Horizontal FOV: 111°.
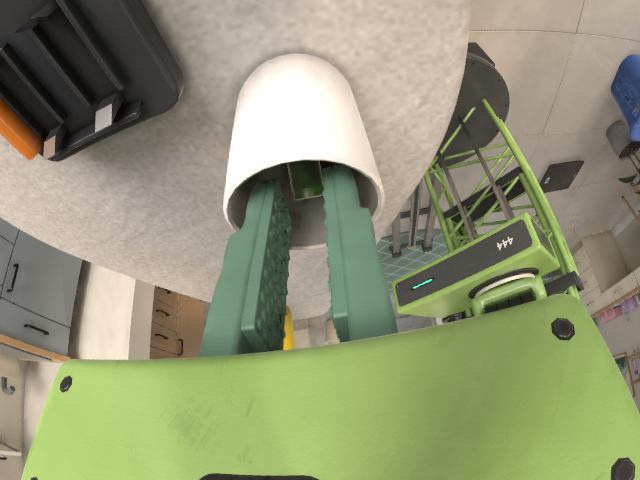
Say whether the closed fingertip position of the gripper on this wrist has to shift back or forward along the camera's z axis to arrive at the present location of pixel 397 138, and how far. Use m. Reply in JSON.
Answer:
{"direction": "forward", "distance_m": 0.043}

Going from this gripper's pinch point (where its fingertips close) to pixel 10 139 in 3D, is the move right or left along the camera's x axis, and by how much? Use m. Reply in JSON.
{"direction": "left", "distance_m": 0.145}

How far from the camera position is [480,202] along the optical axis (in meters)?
0.86

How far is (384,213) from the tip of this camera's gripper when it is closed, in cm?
12.8

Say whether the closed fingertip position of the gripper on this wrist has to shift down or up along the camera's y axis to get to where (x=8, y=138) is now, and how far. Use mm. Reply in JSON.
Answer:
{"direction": "up", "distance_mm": 22}

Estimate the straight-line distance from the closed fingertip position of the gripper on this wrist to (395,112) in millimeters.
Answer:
68

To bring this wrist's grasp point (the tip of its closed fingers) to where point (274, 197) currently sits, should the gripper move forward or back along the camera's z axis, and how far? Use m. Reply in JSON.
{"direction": "back", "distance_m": 0.028}

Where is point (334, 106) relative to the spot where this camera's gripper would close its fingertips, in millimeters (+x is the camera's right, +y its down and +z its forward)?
(11, -21, -31)

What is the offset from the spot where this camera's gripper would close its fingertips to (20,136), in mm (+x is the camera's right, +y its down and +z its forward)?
(-140, -23, -36)

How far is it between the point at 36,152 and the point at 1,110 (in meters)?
0.03

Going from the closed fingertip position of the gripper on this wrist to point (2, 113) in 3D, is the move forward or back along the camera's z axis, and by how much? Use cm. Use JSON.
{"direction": "back", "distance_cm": 4.9}

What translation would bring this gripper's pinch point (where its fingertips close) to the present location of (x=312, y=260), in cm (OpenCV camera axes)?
(-0.1, 4.8, 17.6)

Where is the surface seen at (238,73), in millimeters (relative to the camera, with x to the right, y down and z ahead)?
(-38, -78, 138)

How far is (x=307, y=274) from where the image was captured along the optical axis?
13.69 inches

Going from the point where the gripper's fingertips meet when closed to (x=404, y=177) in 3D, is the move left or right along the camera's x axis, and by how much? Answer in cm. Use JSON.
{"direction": "right", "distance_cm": 6.4}

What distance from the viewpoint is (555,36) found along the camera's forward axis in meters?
0.87

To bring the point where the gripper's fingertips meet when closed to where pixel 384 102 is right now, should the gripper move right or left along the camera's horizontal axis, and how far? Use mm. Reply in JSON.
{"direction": "right", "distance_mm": 40}

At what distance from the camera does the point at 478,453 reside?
1.22 inches
